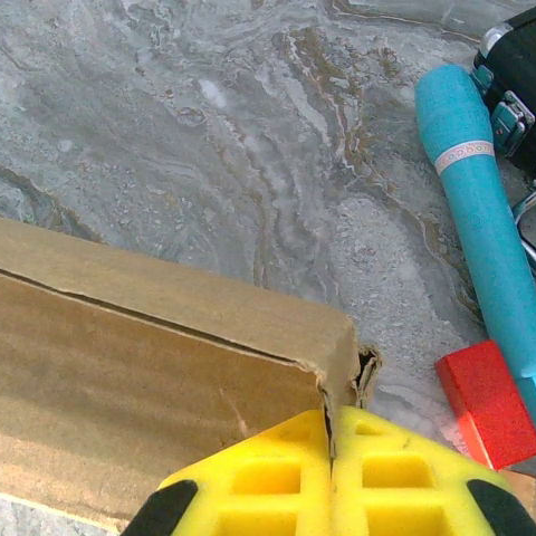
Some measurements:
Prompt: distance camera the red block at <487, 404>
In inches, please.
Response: 8.7 inches

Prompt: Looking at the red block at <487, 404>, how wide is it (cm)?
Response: 3.6 centimeters

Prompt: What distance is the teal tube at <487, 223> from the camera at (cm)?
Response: 25.2 centimeters

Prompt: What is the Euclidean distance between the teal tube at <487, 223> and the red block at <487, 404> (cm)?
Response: 10.1 centimeters

